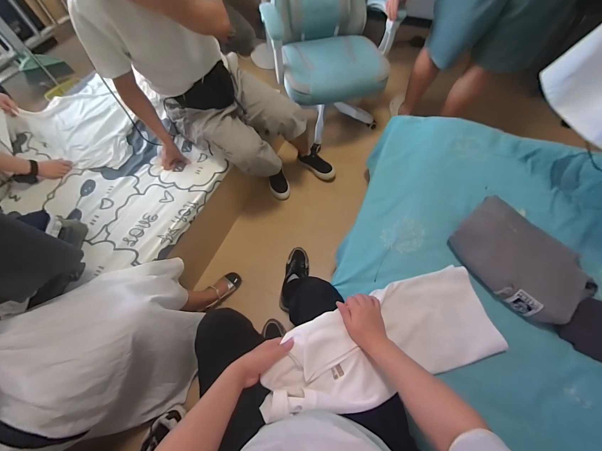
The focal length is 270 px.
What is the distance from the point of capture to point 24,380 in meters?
0.659

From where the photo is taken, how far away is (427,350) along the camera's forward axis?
0.734m

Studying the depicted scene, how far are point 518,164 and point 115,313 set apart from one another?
1585 mm

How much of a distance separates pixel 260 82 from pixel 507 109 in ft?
4.359

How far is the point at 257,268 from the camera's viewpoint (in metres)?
1.350

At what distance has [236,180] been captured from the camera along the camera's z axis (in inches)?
54.73

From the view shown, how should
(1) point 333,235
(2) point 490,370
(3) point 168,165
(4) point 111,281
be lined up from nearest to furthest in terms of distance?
(2) point 490,370, (4) point 111,281, (3) point 168,165, (1) point 333,235

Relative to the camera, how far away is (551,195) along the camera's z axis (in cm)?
107.9

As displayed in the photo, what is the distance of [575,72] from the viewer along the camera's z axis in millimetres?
843

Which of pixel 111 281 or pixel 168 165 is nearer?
pixel 111 281

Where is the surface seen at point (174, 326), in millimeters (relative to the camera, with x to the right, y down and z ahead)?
(-383, 308, 836)

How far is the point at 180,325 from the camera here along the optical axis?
0.864 metres

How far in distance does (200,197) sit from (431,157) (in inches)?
37.65

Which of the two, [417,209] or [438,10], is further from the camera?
[438,10]

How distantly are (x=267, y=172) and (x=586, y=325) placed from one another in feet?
3.798

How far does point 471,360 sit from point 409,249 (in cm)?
35.1

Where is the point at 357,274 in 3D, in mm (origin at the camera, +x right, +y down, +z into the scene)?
(186, 158, 893)

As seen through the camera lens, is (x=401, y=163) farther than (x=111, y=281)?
Yes

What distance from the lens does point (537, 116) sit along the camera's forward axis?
4.608 ft

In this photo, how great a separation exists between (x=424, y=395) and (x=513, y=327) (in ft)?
1.603

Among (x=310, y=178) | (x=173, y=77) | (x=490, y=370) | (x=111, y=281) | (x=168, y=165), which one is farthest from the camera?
(x=310, y=178)

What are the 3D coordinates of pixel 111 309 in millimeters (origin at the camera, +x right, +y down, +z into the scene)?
(-543, 240, 786)

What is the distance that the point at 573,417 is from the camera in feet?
2.301
